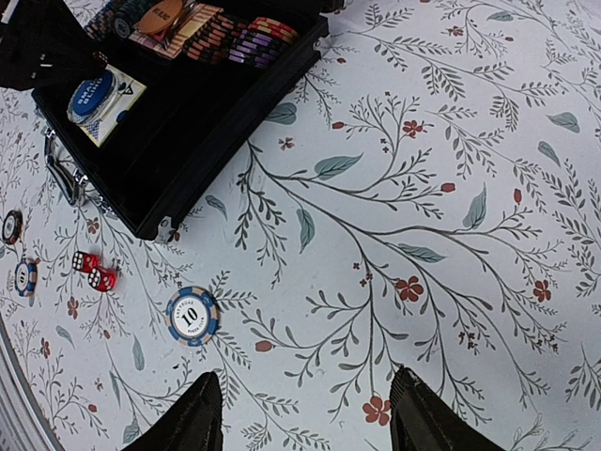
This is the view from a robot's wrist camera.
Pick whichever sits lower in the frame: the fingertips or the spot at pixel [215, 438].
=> The spot at pixel [215, 438]
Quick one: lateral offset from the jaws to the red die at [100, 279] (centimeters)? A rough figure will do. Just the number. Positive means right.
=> -15
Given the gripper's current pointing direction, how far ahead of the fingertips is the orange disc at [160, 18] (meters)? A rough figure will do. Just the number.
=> 0.23
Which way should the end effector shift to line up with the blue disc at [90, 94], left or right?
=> left
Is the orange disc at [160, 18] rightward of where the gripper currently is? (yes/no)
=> No
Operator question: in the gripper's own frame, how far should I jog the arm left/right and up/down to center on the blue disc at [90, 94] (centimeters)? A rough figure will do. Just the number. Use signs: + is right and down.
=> (-19, -10)
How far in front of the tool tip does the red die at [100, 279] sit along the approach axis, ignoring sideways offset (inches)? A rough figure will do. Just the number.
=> 4
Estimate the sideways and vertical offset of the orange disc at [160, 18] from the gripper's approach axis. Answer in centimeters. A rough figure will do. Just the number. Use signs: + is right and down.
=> (-13, -16)
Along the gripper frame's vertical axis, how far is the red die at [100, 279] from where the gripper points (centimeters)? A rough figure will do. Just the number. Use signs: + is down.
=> 4
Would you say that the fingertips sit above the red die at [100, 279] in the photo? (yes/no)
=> No
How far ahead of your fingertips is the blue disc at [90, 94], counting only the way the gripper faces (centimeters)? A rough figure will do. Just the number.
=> 19
